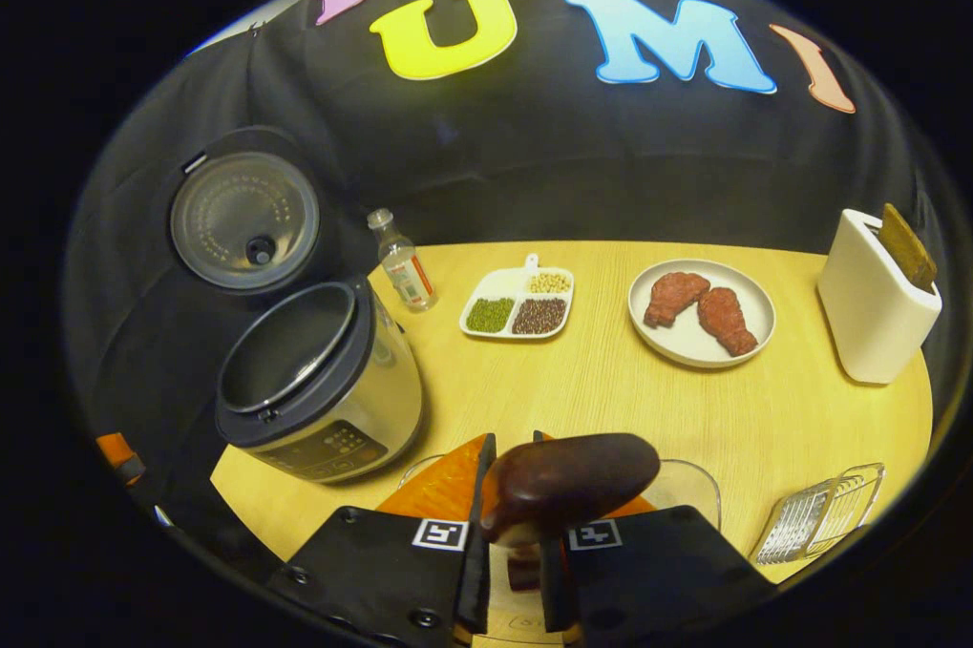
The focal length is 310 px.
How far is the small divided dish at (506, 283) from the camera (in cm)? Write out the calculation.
Actual size ~ 16.6 cm
Edge pixels: (472, 294), (572, 298)
Size in pixels = sqrt((572 - 472)**2 + (298 - 294)**2) = 100 px
Depth = focal length * actual size / size in pixels = 310 * 16.6 / 100 = 51.5 cm
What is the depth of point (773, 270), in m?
0.42
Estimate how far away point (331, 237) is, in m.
0.34
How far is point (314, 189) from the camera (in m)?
0.28
